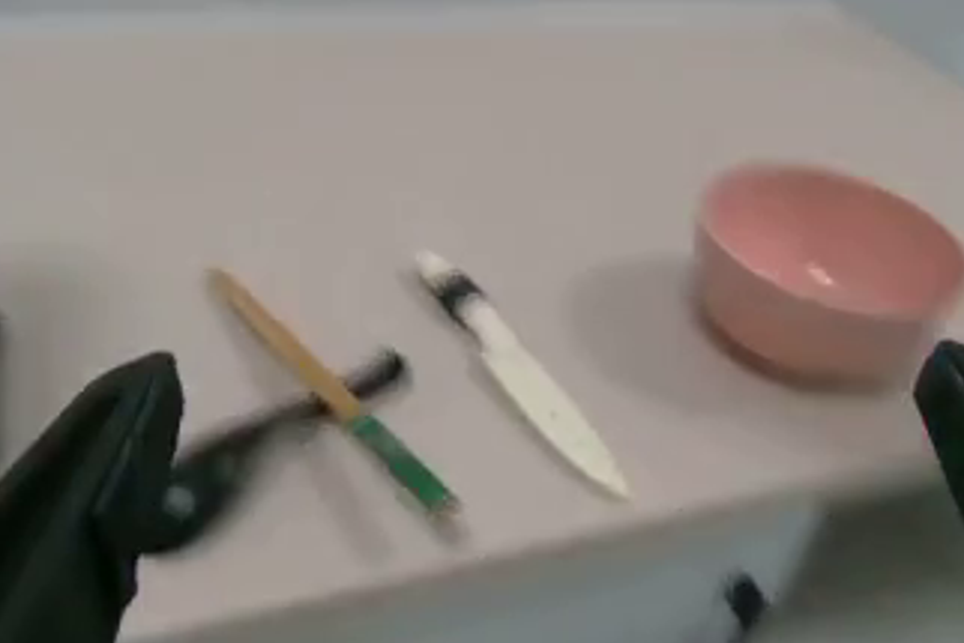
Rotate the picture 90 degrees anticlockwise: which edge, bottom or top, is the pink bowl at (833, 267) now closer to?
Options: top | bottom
top
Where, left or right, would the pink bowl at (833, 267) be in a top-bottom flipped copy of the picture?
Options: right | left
right
